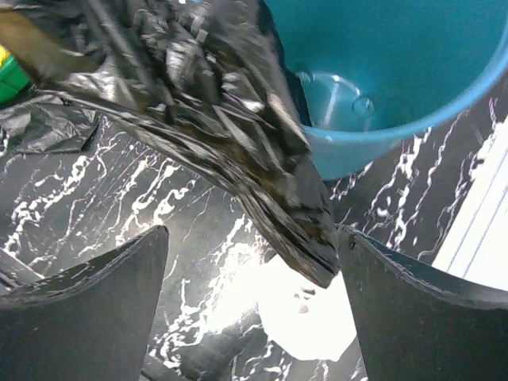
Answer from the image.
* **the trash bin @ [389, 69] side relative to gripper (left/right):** Right.
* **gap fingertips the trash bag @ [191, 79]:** 4.0 inches.
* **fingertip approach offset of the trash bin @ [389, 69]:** 12.5 inches.
